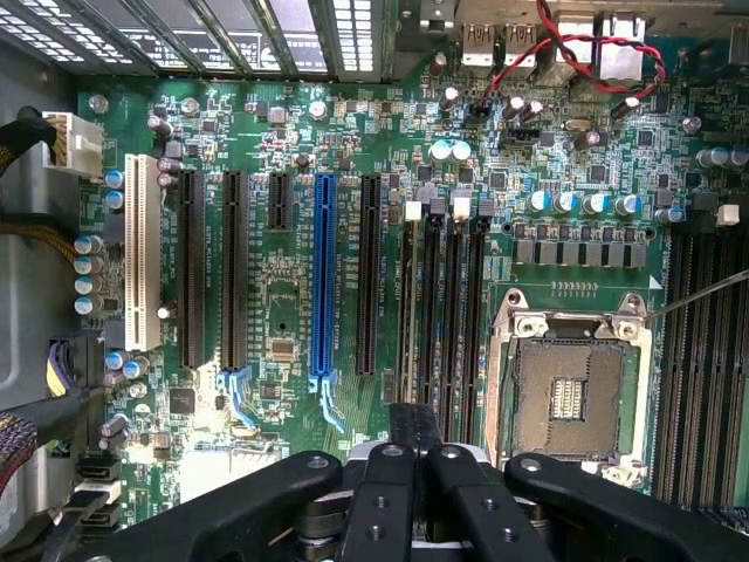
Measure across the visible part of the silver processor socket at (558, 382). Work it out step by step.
Real size ≈ 7.7 cm
Edges: (487, 378), (647, 389)
Apparent size = √((647 − 487)² + (389 − 378)²) = 160 px
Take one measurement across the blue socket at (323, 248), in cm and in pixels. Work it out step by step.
Real size ≈ 8.9 cm
Edges: (320, 377), (326, 172)
Apparent size = √((326 − 320)² + (377 − 172)²) = 205 px
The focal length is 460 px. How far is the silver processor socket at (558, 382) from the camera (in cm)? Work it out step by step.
Depth = focal length × real size ÷ apparent size = 460 × 7.7 ÷ 160 = 22.1 cm
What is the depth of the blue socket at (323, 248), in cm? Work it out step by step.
Depth = focal length × real size ÷ apparent size = 460 × 8.9 ÷ 205 = 20.0 cm
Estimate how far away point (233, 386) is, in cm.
20.1
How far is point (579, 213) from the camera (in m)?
0.210
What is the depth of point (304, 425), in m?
0.216
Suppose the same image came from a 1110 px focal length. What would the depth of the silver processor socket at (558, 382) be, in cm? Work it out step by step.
Depth = focal length × real size ÷ apparent size = 1110 × 7.7 ÷ 160 = 53.4 cm
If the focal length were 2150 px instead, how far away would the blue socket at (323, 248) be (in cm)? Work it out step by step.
Depth = focal length × real size ÷ apparent size = 2150 × 8.9 ÷ 205 = 93.3 cm
